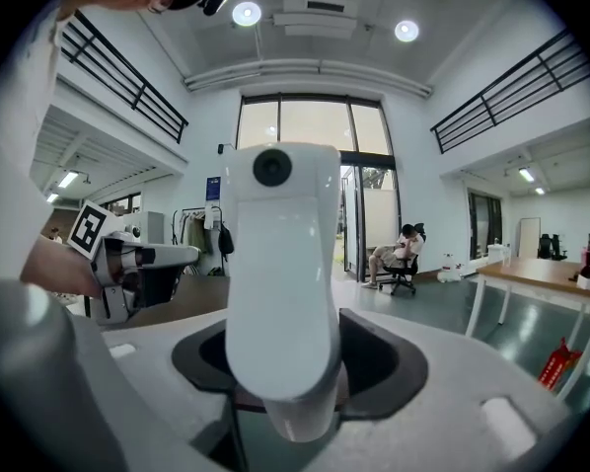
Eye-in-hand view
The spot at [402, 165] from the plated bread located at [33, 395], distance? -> I don't see the plated bread anywhere in the frame.
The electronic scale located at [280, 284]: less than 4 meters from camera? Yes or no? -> I can't tell, because I don't see any electronic scale.
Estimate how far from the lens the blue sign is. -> 2.50 meters
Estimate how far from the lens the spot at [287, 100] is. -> 2.77 meters
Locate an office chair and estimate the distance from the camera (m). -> [403, 271], 2.15 meters
